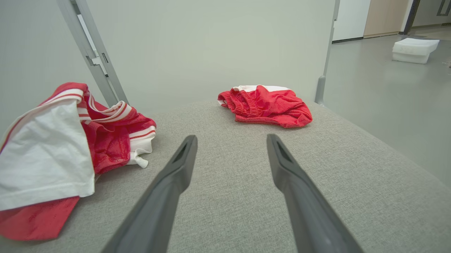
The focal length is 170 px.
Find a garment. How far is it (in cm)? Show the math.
Location: (262, 104)
Edges: (217, 98), (309, 110)
Size in pixels = sqrt((309 - 217)**2 + (110 - 98)**2) = 93 px
Actual size ~ 20.1 cm
Distance from the camera = focal length * actual size / size in pixels = 170 * 20.1 / 93 = 36.7 cm
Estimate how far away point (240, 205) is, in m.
0.202
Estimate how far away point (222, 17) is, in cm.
65.9
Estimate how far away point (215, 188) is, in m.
0.224
